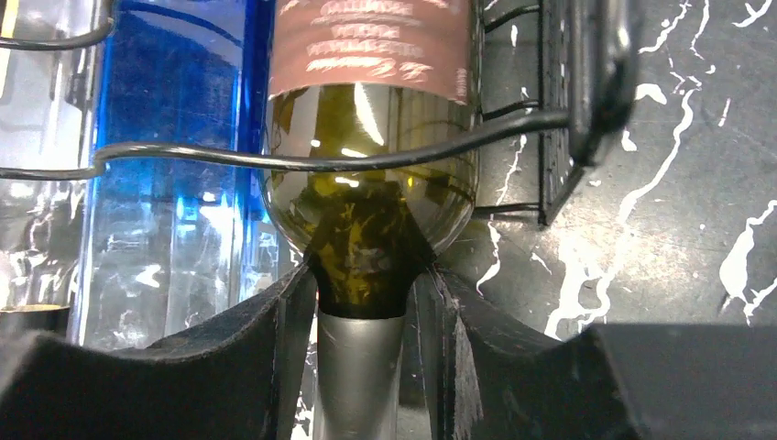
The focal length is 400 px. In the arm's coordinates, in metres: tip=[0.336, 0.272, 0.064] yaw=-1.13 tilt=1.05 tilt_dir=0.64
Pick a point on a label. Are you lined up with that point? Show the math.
Label: at (376, 41)
Spot straight below the gripper: (368, 271)
Offset right in the picture ≈ 0.022 m
Offset up in the picture ≈ 0.058 m
Picture right, in the arm's axes = (cos(yaw), sin(yaw)) = (cos(-1.13), sin(-1.13)) = (0.427, -0.904)
Picture up, in the arm's axes = (-sin(yaw), cos(yaw)) = (0.904, 0.427)
Move = offset right × picture right + offset up × picture up = 0.022 × (0.427, -0.904) + 0.058 × (0.904, 0.427) = (0.062, 0.005) m
Goal = tip + move = (0.336, 0.272) + (0.062, 0.005) = (0.398, 0.277) m
Length of the move = √(0.062² + 0.005²) = 0.062 m
Lined up (within 0.02 m)? 0.062 ≥ 0.02, so no
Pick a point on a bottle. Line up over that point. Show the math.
Bottle: at (376, 68)
Spot straight below the gripper: (368, 271)
Offset right in the picture ≈ 0.022 m
Offset up in the picture ≈ 0.052 m
Picture right, in the arm's axes = (cos(yaw), sin(yaw)) = (cos(-1.13), sin(-1.13)) = (0.427, -0.904)
Picture up, in the arm's axes = (-sin(yaw), cos(yaw)) = (0.904, 0.427)
Move = offset right × picture right + offset up × picture up = 0.022 × (0.427, -0.904) + 0.052 × (0.904, 0.427) = (0.056, 0.002) m
Goal = tip + move = (0.336, 0.272) + (0.056, 0.002) = (0.392, 0.274) m
Length of the move = √(0.056² + 0.002²) = 0.056 m
Lined up before the move (within 0.02 m)? 0.056 ≥ 0.02, so no
